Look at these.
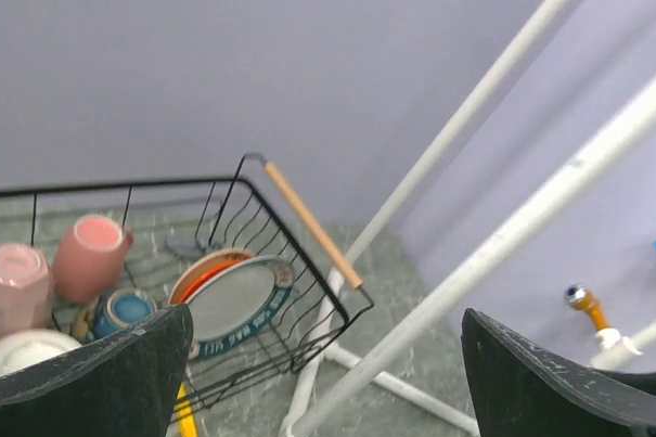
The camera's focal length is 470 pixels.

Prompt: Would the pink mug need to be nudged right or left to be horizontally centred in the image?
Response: right

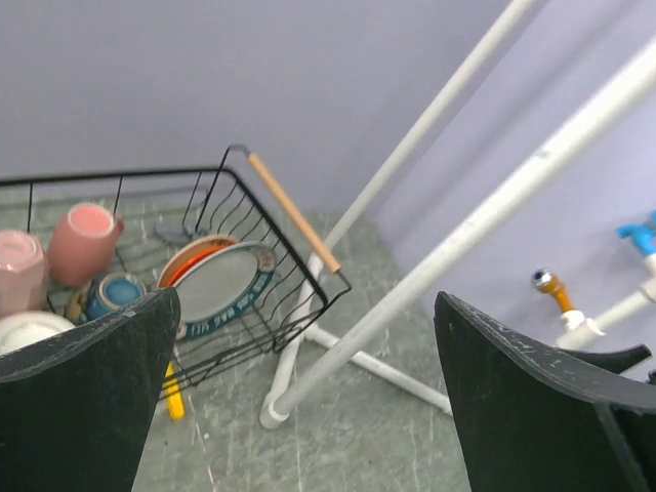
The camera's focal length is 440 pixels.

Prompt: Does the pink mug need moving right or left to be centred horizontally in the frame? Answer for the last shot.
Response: right

